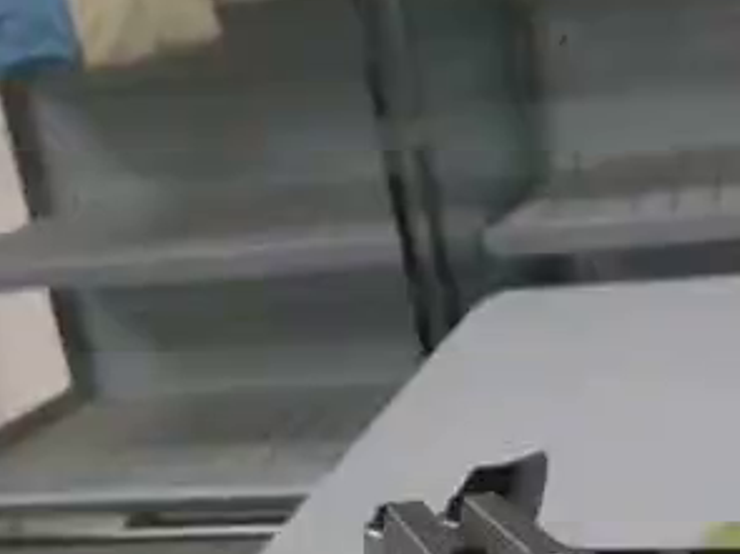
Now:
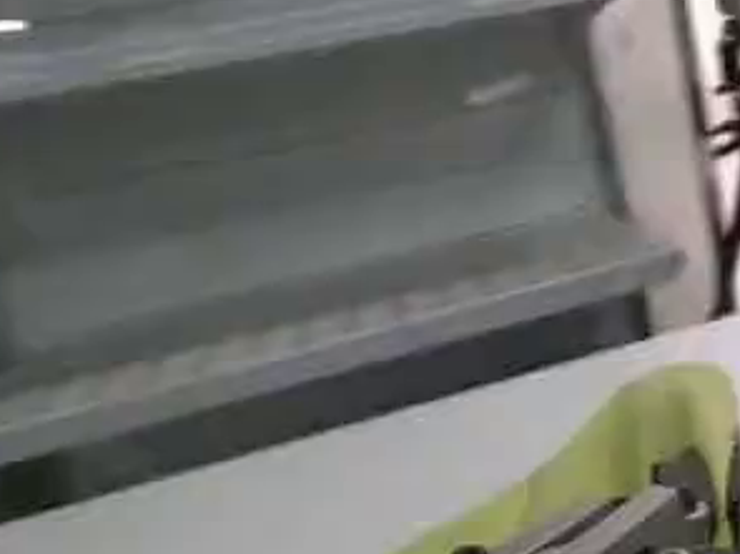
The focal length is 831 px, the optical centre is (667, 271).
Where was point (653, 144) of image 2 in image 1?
out of view
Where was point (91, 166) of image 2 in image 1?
[633, 16]
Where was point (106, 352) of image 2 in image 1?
[628, 176]
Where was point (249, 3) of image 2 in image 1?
out of view
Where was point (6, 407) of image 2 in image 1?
[566, 205]
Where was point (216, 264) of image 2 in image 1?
[712, 117]
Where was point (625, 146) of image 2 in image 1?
out of view
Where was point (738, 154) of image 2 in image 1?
out of view
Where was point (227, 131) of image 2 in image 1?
out of view
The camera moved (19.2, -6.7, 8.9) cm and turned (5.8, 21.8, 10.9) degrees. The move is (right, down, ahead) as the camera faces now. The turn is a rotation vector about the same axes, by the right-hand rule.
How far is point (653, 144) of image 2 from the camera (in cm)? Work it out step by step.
Same point in image 1: out of view, so can't triangulate
Depth ~ 141.6 cm
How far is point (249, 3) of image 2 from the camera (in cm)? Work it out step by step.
Same point in image 1: out of view, so can't triangulate
Depth ~ 120.2 cm
